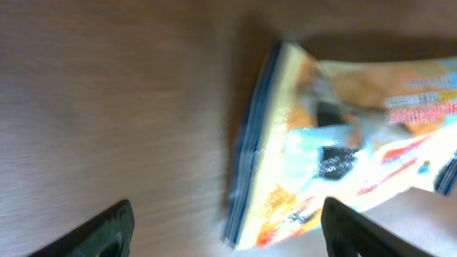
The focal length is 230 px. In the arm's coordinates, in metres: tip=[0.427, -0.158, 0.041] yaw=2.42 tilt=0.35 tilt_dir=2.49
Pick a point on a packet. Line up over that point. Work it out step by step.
Packet: pixel (348, 129)
Spot straight below the gripper: (198, 151)
Gap right in the picture ≈ 0.067 m
Gap up in the picture ≈ 0.023 m
Picture right, in the arm's axes = (cos(yaw), sin(yaw)) = (cos(2.42), sin(2.42)) = (-0.751, 0.661)
Picture up, in the arm's axes = (-sin(yaw), cos(yaw)) = (-0.661, -0.751)
Move = gap right · picture right + gap up · picture up = 0.067 · (-0.751, 0.661) + 0.023 · (-0.661, -0.751) = (-0.066, 0.027) m
Goal = tip + move = (0.427, -0.158) + (-0.066, 0.027) = (0.361, -0.131) m
Distance to move = √((-0.066)² + 0.027²) = 0.071 m
Lined up before moving (within 0.02 m)? 0.071 ≥ 0.02, so no
